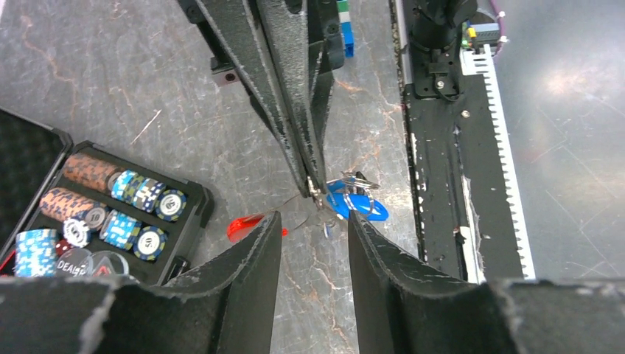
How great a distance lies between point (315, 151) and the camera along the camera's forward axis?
0.460 feet

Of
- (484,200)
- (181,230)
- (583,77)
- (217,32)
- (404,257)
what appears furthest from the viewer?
(583,77)

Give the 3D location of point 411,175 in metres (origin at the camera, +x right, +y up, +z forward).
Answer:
(0.129, 0.004, 0.436)

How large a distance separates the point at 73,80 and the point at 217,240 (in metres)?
0.382

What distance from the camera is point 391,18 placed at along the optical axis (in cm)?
50.0

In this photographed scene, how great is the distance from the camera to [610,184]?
1.310ft

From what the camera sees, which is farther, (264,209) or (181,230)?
(264,209)

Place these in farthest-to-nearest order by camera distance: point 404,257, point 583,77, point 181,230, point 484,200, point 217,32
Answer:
point 583,77 > point 484,200 > point 181,230 > point 217,32 > point 404,257

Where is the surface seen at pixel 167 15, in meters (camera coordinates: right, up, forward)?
(-0.259, 0.281, 0.547)

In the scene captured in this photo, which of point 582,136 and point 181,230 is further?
point 582,136

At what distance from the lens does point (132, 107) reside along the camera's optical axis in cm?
50.3

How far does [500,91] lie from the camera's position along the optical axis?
447 millimetres

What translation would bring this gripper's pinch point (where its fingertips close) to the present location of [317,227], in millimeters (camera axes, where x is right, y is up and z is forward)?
(2, -47, 275)

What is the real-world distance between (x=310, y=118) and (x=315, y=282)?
31.3cm

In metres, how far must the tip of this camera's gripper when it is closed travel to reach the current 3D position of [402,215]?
0.293

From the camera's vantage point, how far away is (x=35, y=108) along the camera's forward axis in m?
0.521

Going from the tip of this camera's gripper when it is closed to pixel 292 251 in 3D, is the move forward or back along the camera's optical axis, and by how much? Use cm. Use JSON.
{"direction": "forward", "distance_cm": 27.0}

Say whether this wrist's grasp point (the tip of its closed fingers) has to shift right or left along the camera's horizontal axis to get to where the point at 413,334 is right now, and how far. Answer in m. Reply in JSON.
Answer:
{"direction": "right", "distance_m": 0.018}

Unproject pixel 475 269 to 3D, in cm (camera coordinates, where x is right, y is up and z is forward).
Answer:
(19.4, -11.2, 38.9)

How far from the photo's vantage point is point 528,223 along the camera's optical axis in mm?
398

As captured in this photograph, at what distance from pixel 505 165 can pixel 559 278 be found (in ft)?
0.487

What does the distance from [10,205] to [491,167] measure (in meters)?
0.633

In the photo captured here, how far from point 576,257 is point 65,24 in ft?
2.845

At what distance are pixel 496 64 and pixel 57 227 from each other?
638 mm

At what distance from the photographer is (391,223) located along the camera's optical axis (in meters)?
0.416

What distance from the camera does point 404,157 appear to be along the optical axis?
0.438 metres

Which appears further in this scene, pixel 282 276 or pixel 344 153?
pixel 344 153
